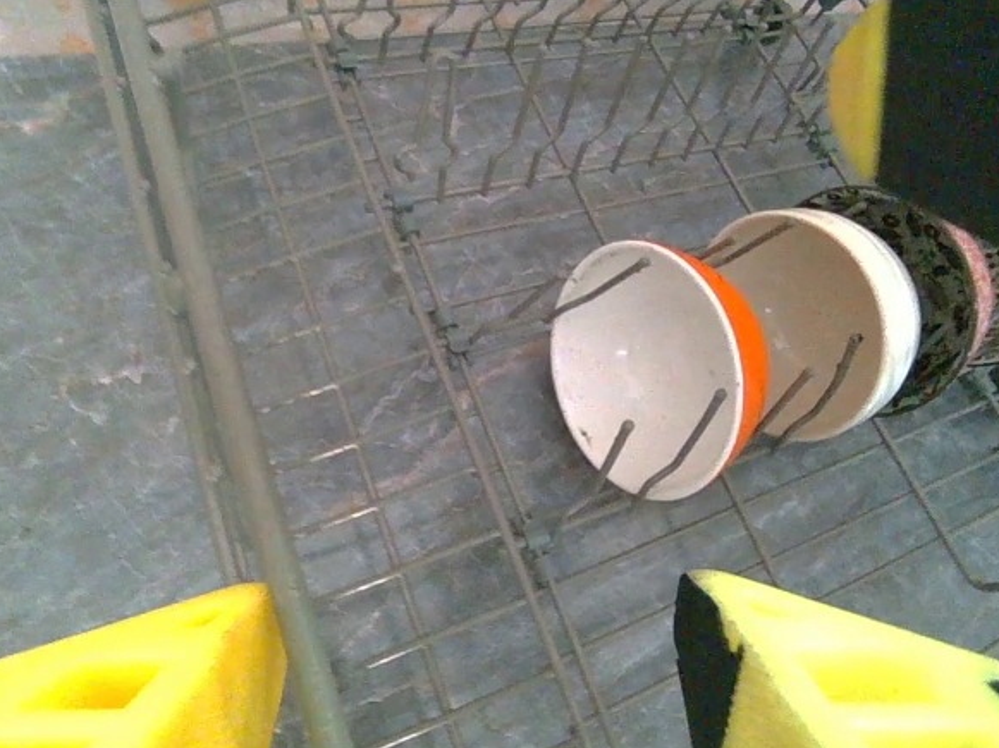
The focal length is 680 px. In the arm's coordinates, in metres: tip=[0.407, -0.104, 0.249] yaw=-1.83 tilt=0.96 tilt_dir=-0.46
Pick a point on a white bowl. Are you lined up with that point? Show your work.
White bowl: at (826, 279)
Spot straight below the gripper: (352, 675)
Offset right in the picture: about 0.188 m
Offset up in the picture: about 0.158 m
Picture right, in the arm's axes = (cos(yaw), sin(yaw)) = (cos(-1.83), sin(-1.83)) = (-0.256, -0.967)
Picture up, in the arm's axes = (-sin(yaw), cos(yaw)) = (0.967, -0.256)
Move = offset right * picture right + offset up * picture up = 0.188 * (-0.256, -0.967) + 0.158 * (0.967, -0.256) = (0.105, -0.222) m
Target = tip + move = (0.407, -0.104) + (0.105, -0.222) = (0.512, -0.326) m
Distance to move = sqrt(0.105^2 + (-0.222)^2) = 0.246 m
Lined up (within 0.02 m)? 0.246 >= 0.02, so no
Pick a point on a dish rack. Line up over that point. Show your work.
Dish rack: at (379, 145)
Spot straight below the gripper: (352, 675)
Offset right in the picture: about -0.010 m (measured in the arm's xy plane; from this camera angle, the point appears right of the landing spot)
Offset up in the picture: about 0.295 m
Picture right, in the arm's axes = (cos(yaw), sin(yaw)) = (cos(-1.83), sin(-1.83)) = (-0.256, -0.967)
Picture up, in the arm's axes = (-sin(yaw), cos(yaw)) = (0.967, -0.256)
Move = offset right * picture right + offset up * picture up = -0.010 * (-0.256, -0.967) + 0.295 * (0.967, -0.256) = (0.288, -0.066) m
Target = tip + move = (0.407, -0.104) + (0.288, -0.066) = (0.695, -0.170) m
Distance to move = sqrt(0.288^2 + (-0.066)^2) = 0.295 m
Already lined up (within 0.02 m)? 0.295 >= 0.02, so no
